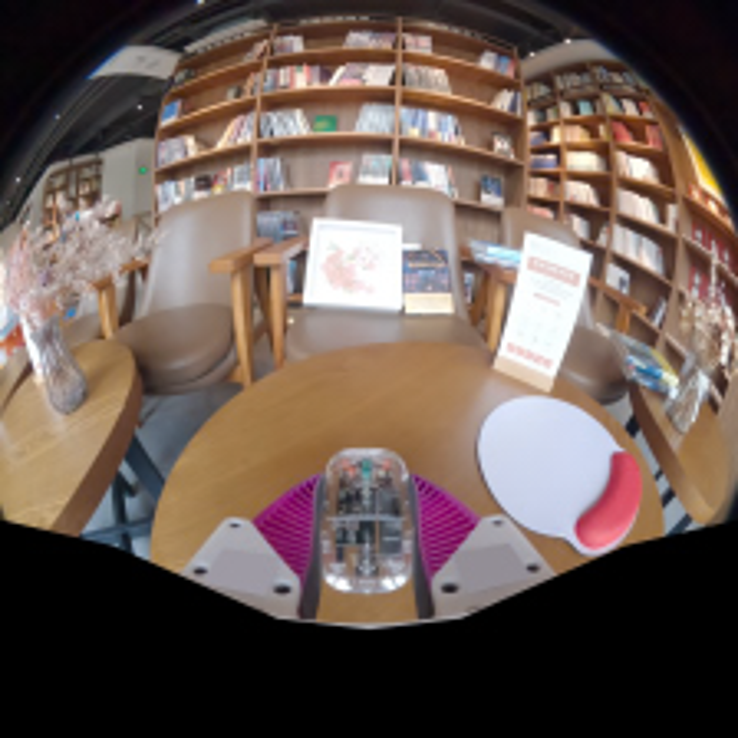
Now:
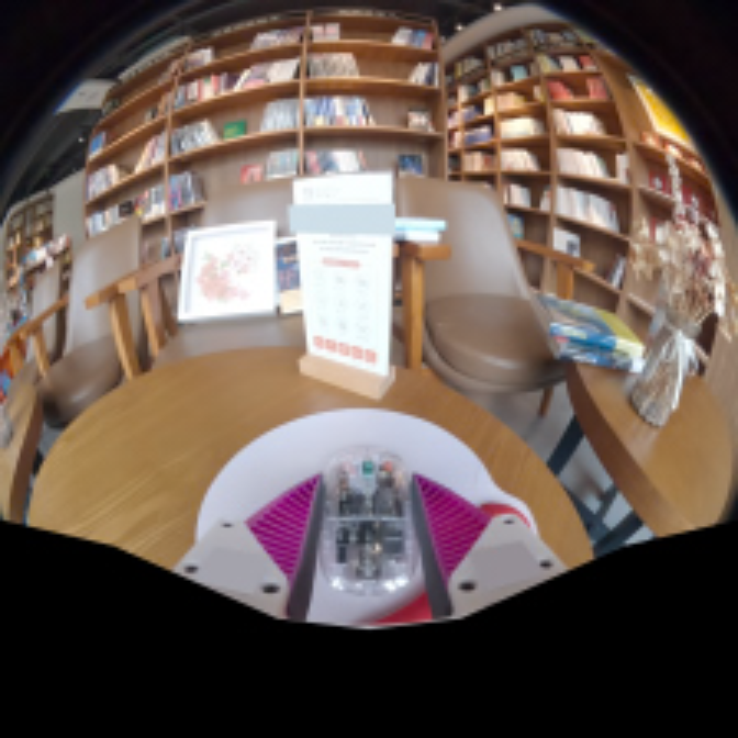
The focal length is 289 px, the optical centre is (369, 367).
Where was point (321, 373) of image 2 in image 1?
[508, 370]
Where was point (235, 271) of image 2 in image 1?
[361, 266]
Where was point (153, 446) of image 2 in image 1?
[398, 413]
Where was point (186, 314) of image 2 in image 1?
[310, 298]
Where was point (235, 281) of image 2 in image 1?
[361, 275]
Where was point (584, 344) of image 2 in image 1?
[644, 372]
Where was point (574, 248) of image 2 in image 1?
[624, 285]
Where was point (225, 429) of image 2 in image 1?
[461, 402]
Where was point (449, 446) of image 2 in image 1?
[592, 422]
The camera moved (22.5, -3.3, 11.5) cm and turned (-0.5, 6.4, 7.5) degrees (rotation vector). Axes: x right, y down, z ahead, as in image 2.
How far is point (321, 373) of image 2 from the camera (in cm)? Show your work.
In image 1: (508, 370)
Lens distortion: too large to triangulate
Depth by eye: about 32.7 cm
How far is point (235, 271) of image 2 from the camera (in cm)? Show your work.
In image 1: (361, 266)
Lens distortion: too large to triangulate
Depth by eye: about 73.1 cm
